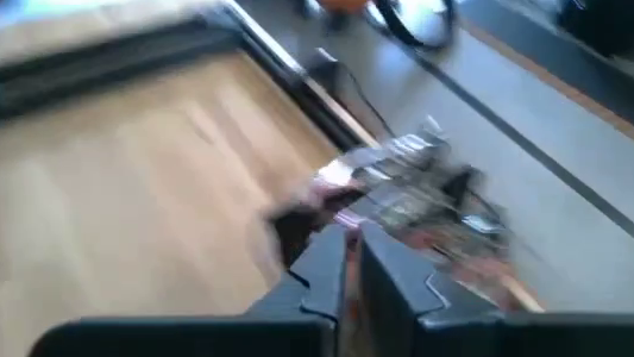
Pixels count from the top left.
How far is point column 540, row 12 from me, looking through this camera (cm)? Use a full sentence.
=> In this image, the depth of point column 540, row 12 is roughly 242.2 cm.
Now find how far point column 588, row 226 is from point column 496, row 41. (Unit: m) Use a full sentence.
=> A string stretched from point column 496, row 41 to point column 588, row 226 would measure 1.176 m.
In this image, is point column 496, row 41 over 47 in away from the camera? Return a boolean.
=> true
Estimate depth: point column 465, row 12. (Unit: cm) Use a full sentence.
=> The distance from the camera to point column 465, row 12 is 229.0 cm.
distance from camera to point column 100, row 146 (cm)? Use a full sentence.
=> Looking through the camera, point column 100, row 146 is about 37.7 cm away.
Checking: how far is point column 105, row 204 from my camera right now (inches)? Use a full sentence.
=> In this image, the depth of point column 105, row 204 is roughly 13.5 in.
